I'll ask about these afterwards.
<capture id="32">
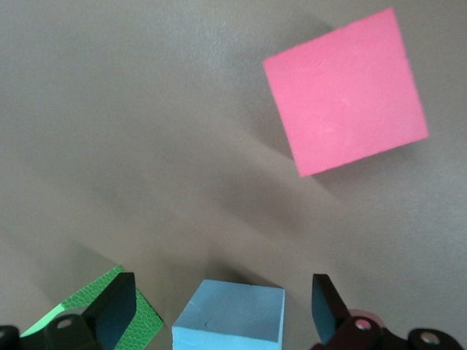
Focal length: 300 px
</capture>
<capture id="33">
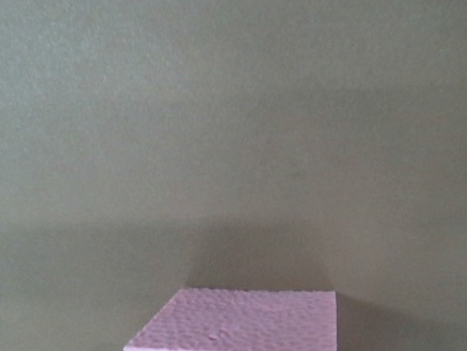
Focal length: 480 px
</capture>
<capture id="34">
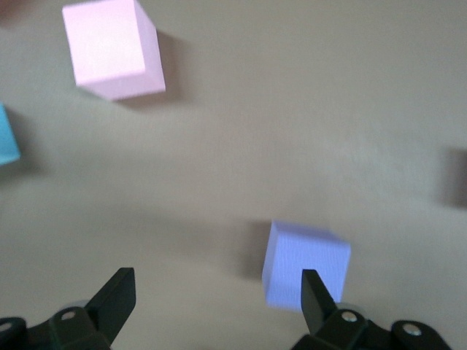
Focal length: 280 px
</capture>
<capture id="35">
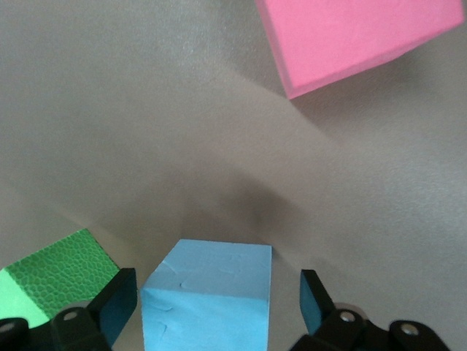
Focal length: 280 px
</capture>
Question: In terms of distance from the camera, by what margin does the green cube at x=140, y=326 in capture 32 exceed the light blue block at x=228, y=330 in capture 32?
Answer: 51 mm

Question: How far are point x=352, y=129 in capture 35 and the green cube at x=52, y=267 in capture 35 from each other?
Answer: 191 mm

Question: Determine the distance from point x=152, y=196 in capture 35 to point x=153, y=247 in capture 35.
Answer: 37 mm

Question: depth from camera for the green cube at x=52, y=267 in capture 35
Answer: 164 mm

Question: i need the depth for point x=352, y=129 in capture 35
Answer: 161 mm

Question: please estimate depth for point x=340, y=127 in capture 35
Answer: 162 mm

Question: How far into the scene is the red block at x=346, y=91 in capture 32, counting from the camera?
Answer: 136 mm

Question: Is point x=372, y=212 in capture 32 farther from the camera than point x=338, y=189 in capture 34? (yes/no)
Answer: no

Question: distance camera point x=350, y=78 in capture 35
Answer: 156 mm

